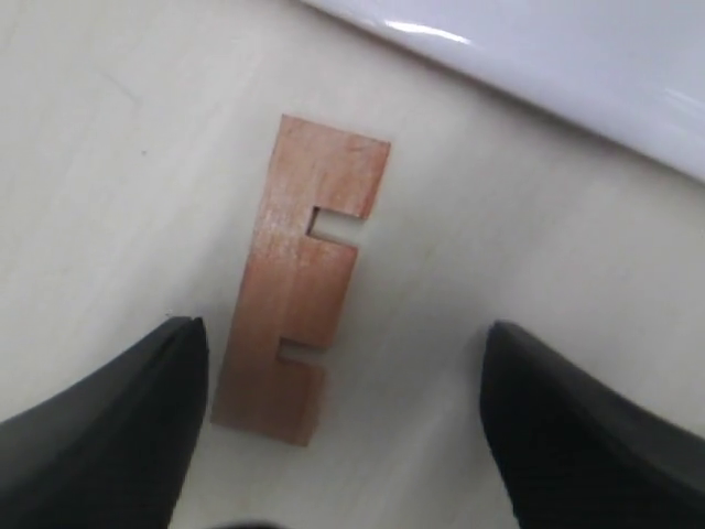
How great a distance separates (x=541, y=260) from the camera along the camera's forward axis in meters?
0.123

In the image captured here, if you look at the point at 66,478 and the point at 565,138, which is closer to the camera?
the point at 66,478

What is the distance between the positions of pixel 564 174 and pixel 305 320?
6.6cm

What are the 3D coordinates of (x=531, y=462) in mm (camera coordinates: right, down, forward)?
(31, 38, 94)

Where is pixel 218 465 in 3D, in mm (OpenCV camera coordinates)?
(-33, 56, 135)

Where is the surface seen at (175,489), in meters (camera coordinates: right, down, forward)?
(-0.033, 0.047, 0.104)

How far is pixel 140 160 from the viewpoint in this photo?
12.6 centimetres

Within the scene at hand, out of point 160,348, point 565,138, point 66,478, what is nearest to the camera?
point 66,478

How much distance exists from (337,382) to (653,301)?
0.074m

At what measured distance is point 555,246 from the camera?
0.401ft

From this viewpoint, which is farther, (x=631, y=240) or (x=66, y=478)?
(x=631, y=240)

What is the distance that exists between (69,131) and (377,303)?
0.082m

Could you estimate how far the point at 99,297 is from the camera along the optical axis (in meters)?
0.132

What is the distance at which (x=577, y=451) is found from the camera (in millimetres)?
78

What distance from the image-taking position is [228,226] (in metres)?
0.127

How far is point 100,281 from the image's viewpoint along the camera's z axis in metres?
0.131

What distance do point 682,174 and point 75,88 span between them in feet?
0.446

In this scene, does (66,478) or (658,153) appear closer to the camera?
(66,478)

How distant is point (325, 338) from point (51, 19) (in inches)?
3.75

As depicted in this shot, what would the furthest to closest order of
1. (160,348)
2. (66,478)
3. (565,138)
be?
1. (565,138)
2. (160,348)
3. (66,478)

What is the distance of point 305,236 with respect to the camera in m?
0.124

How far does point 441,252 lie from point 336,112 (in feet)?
0.130

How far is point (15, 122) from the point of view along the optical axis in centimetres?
12.7
